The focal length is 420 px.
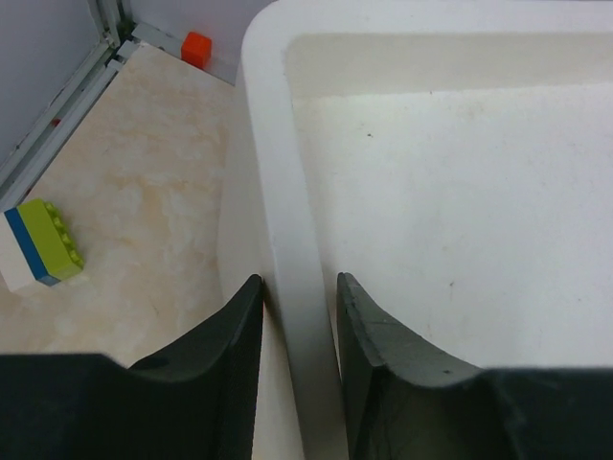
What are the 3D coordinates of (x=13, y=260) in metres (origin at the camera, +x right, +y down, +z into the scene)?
(-0.230, 0.024, 0.319)

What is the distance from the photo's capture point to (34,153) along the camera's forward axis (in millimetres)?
424

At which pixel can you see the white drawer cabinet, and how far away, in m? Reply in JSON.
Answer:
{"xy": [502, 192], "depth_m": 0.187}

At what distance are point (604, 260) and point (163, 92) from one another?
1.316ft

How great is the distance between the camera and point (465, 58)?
17.4 centimetres

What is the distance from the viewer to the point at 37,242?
327 millimetres

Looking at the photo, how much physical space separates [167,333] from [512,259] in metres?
0.29

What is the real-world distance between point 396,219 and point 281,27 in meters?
0.09

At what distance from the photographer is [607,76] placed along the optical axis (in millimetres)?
208

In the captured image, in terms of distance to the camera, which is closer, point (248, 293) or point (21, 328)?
point (248, 293)

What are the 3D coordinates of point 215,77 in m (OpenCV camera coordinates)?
(-0.098, -0.165, 0.445)

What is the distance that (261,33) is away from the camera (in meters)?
0.14

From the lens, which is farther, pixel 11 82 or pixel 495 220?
pixel 11 82

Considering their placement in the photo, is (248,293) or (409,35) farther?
(409,35)

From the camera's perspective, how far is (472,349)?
0.17m

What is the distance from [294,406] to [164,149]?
1.133ft

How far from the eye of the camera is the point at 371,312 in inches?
4.13

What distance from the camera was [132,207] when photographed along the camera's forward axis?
384mm
